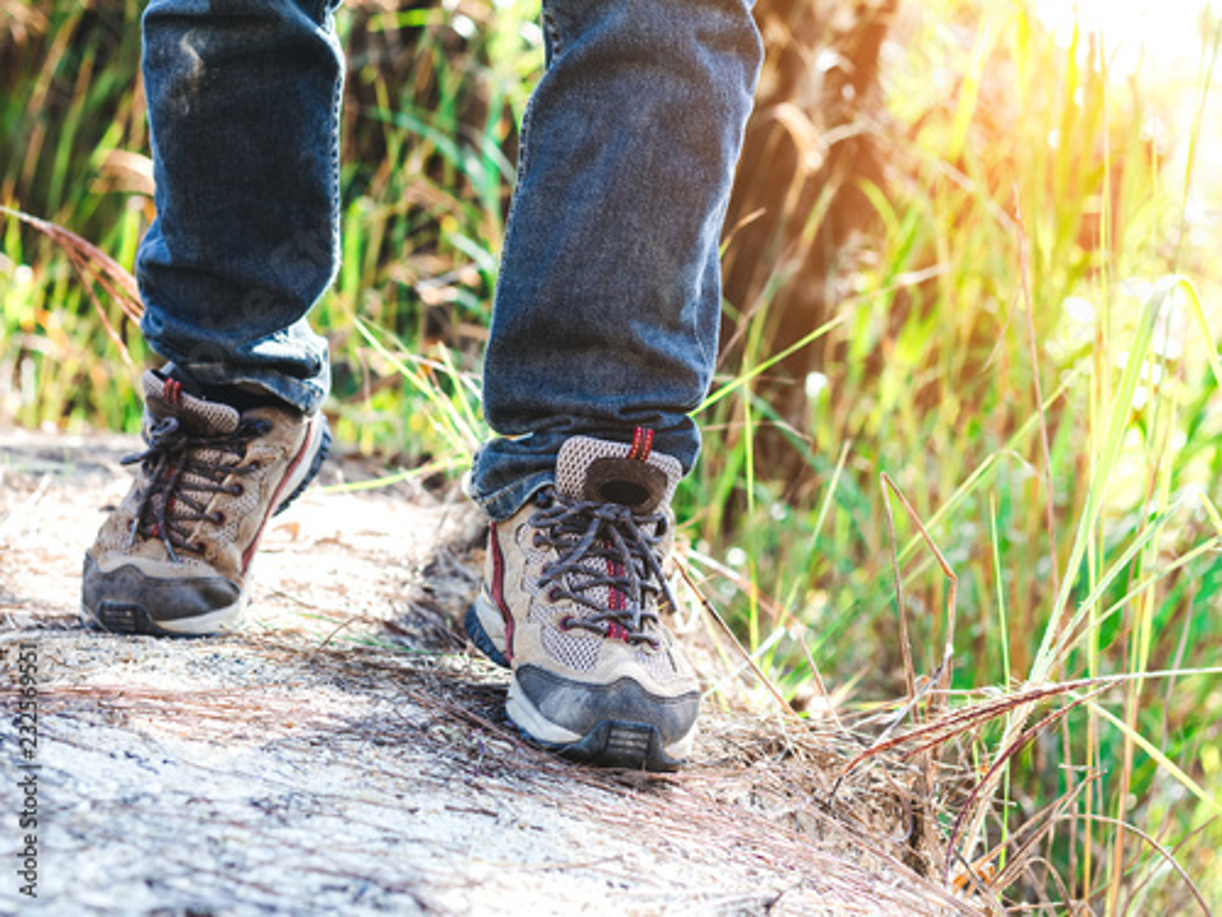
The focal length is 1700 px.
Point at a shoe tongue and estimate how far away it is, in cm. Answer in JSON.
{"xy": [617, 473], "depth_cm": 100.6}
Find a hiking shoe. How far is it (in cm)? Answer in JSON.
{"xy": [592, 610], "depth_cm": 98.8}
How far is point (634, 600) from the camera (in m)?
0.992
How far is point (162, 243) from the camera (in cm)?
112.3
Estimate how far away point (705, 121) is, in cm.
100.3
